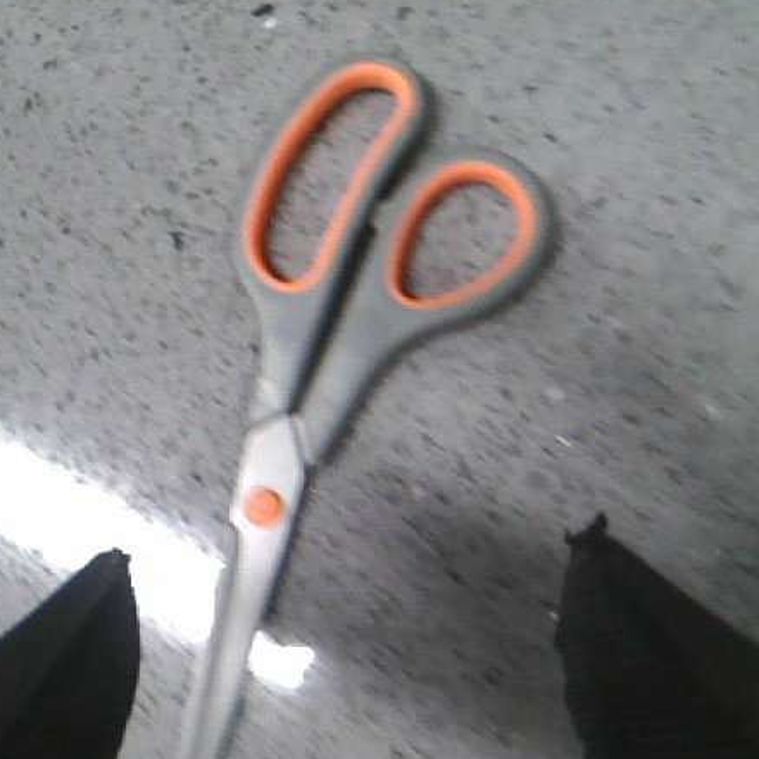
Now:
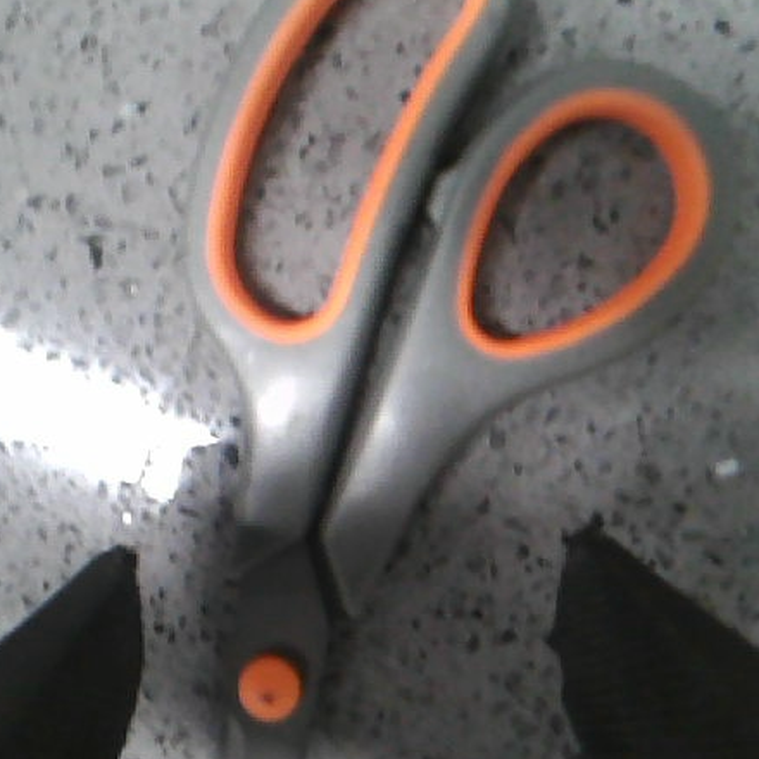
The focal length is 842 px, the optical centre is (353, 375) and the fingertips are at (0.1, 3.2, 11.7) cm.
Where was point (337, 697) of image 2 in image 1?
[303, 528]
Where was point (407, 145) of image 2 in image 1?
[362, 186]
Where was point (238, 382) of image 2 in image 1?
[256, 319]
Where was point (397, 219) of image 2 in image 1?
[355, 226]
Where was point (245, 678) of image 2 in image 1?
[245, 501]
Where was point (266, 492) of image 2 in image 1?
[267, 384]
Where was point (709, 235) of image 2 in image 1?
[540, 246]
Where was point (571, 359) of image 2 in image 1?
[456, 312]
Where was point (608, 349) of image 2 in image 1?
[478, 307]
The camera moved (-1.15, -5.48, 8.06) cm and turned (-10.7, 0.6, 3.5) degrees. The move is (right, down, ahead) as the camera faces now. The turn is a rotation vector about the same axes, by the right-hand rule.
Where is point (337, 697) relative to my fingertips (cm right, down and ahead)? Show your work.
In image 1: (303, 528)
Lens distortion: small
Corrected for the turn = (303, 528) rotated by (10.7, -0.6, -3.5) degrees = (300, 372)
Disparity in y = 372 - 697 = -325 px
Pixels from centre = 372 - 375 = -3 px
Depth = (focal length * move down - pixels from centre * move ahead) / disparity = (842 * (-5.48) - (-3) * 8.06) / (-325) = (-4614.16 - (-24.18)) / (-325) = -4589.98 / (-325) = 14.1 cm
Right of the camera = (x - centre x) * depth / focal length = (337 - 353) * 14.1 / 842 = -0.3 cm
Down from the camera = (y - centre y) * depth / focal length = (697 - 375) * 14.1 / 842 = 5.4 cm
From the fingertips = (right, down, depth) - fingertips = (-0.3, 5.4, 14.1) - (0.1, 3.2, 11.7) = (-0.4, 2.2, 2.4) cm
Would closing now pinch that exact spot? no
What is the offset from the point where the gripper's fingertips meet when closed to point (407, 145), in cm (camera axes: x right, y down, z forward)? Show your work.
In image 1: (362, 186)
Lens distortion: small
Corrected for the turn = (362, 186) rotated by (10.7, -0.6, -3.5) degrees = (336, 12)
Disparity in y = 12 - 145 = -133 px
Pixels from centre = 12 - 375 = -363 px
Depth = (focal length * move down - pixels from centre * move ahead) / disparity = (842 * (-5.48) - (-363) * 8.06) / (-133) = (-4614.16 - (-2925.78)) / (-133) = -1688.38 / (-133) = 12.7 cm
Right of the camera = (x - centre x) * depth / focal length = (407 - 353) * 12.7 / 842 = 0.8 cm
Down from the camera = (y - centre y) * depth / focal length = (145 - 375) * 12.7 / 842 = -3.5 cm
From the fingertips = (right, down, depth) - fingertips = (0.8, -3.5, 12.7) - (0.1, 3.2, 11.7) = (0.7, -6.7, 1.0) cm
Would closing now pinch that exact spot? no
